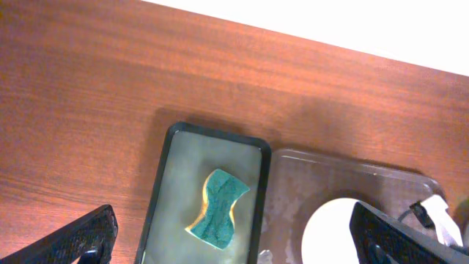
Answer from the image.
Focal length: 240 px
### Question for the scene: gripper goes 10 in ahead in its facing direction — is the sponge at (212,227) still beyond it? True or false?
False

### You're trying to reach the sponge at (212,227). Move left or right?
left

